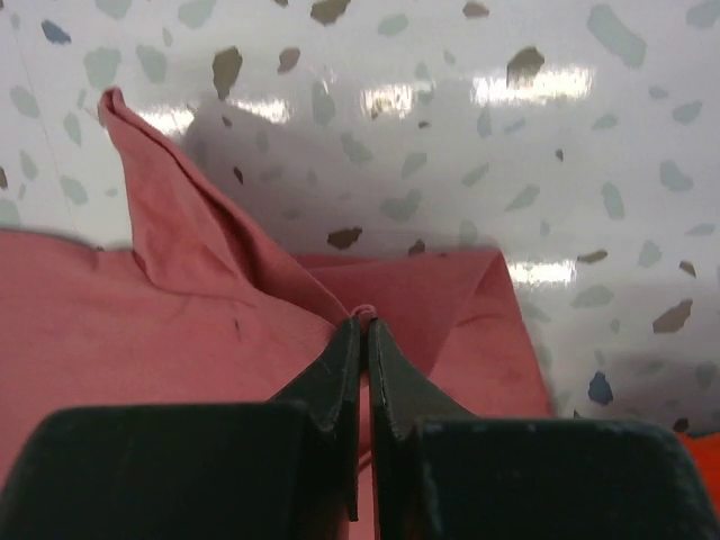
The photo places point (x=483, y=316) at a depth of 23 centimeters.
The photo places point (x=77, y=117) at a depth of 23 centimeters.
The photo places point (x=584, y=153) at a depth of 20 centimeters.
The photo places point (x=369, y=269) at a depth of 23 centimeters.
The photo places point (x=419, y=179) at a depth of 22 centimeters.
The photo places point (x=450, y=65) at a depth of 20 centimeters.
Point (x=455, y=299) sits 22 centimeters from the camera.
The Euclidean distance from point (x=419, y=179) to point (x=450, y=65) measures 5 centimeters.
